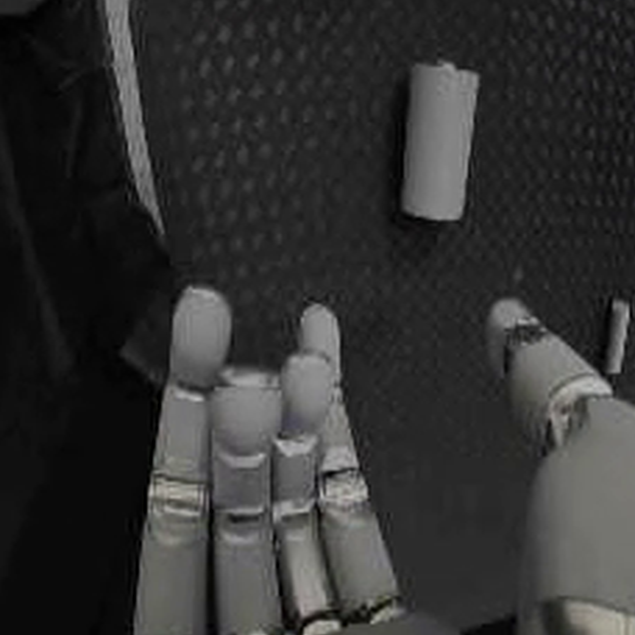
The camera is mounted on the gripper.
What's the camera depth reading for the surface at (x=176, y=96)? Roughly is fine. approximately 17 centimeters
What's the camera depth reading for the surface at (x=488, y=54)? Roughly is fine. approximately 17 centimeters
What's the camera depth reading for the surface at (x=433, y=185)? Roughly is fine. approximately 17 centimeters
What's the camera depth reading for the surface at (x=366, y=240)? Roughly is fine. approximately 21 centimeters
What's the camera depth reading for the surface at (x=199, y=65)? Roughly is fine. approximately 17 centimeters
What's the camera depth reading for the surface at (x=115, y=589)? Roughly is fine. approximately 78 centimeters
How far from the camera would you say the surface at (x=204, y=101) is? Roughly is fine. approximately 18 centimeters
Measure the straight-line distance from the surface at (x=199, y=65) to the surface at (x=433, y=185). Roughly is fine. approximately 12 centimeters
